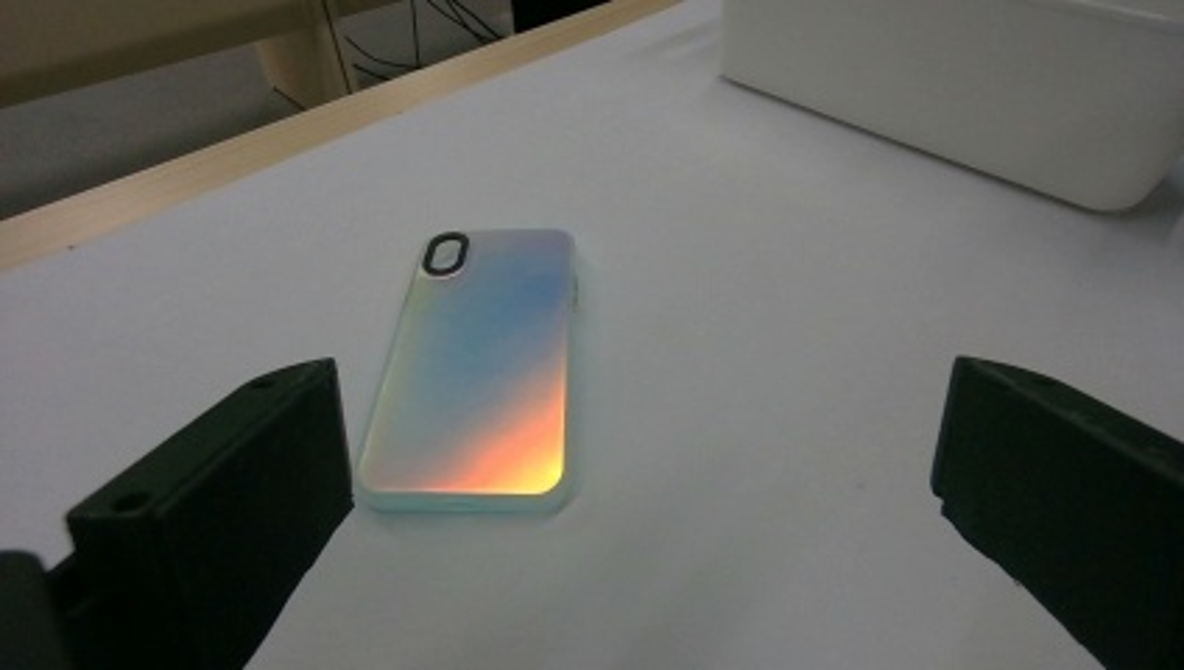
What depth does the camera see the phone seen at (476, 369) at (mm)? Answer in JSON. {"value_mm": 244}
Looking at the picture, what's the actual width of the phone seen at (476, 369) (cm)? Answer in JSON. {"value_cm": 7.4}
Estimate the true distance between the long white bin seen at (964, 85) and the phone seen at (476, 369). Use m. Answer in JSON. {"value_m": 0.299}
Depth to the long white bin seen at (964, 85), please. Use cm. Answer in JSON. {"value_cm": 32.3}
